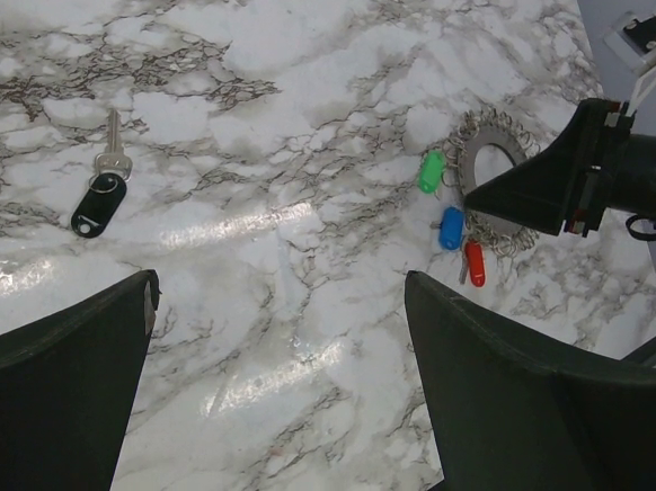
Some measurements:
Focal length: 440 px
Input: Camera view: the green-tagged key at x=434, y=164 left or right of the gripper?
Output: Right.
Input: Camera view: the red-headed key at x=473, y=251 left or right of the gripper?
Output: Right.
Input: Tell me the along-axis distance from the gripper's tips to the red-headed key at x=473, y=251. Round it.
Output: 0.19 metres.
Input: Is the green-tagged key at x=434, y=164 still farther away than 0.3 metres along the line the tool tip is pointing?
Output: No.
